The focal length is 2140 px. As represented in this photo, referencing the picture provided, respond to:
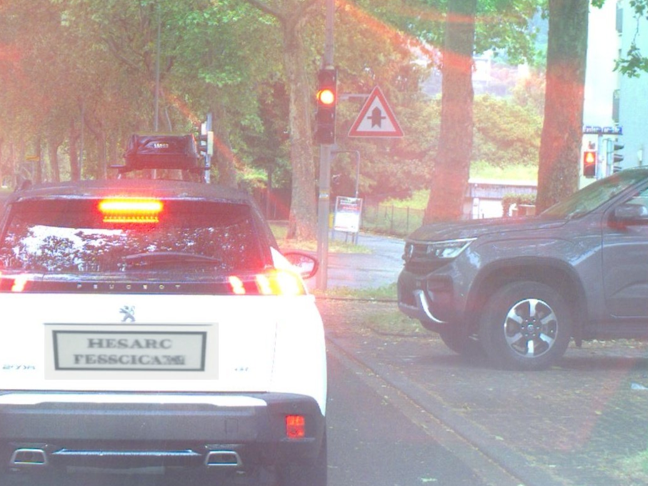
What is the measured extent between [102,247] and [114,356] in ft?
1.50

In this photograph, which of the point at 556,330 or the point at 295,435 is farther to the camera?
the point at 556,330

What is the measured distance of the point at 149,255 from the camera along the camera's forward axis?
29.4 feet

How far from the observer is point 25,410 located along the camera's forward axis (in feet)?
29.4

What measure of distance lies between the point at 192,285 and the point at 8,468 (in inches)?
42.6

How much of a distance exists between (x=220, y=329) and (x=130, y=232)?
56 cm

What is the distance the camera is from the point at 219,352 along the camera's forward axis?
895 cm

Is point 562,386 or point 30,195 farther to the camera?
point 562,386

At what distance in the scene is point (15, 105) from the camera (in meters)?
8.89

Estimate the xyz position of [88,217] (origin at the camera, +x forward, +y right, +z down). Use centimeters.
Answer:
(893, -99, -11)

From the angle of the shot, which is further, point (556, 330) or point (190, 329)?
point (556, 330)

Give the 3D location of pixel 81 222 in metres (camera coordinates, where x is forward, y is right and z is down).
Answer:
(9.01, -1.02, -0.09)

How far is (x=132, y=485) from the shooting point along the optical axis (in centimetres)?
896

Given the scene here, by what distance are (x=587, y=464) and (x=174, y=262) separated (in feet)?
12.8

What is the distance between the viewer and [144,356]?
888 centimetres

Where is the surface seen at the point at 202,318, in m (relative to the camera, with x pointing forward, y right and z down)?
(8.90, -0.51, 0.31)

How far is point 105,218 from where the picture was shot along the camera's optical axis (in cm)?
911

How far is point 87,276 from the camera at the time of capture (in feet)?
29.2

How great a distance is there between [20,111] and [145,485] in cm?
165

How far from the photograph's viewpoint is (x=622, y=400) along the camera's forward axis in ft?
52.6

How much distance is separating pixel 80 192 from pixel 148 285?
52 centimetres
